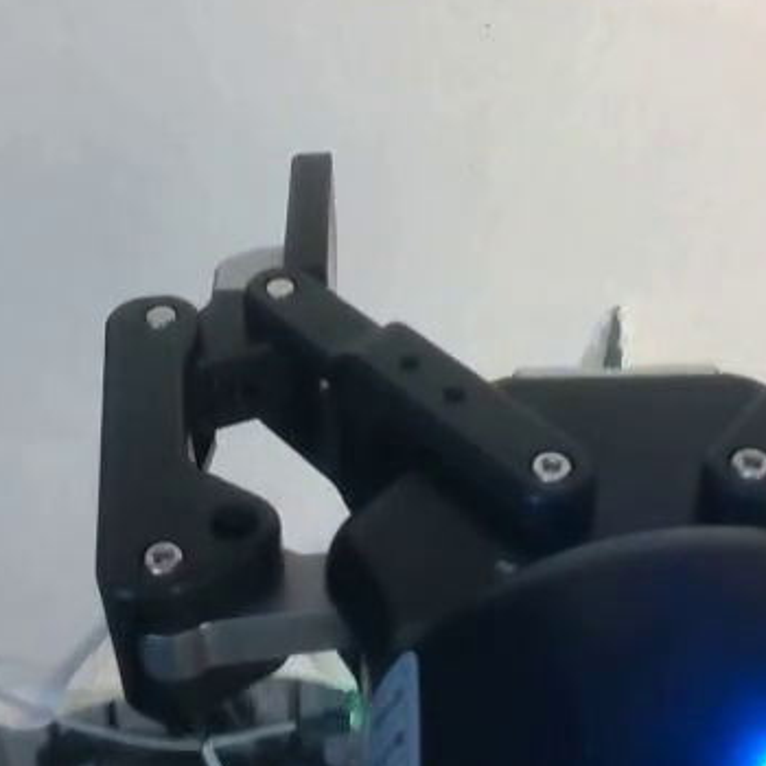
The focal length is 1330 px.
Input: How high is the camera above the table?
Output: The camera is at 461 millimeters.
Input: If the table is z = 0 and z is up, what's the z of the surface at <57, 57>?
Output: Its height is 0 millimeters.
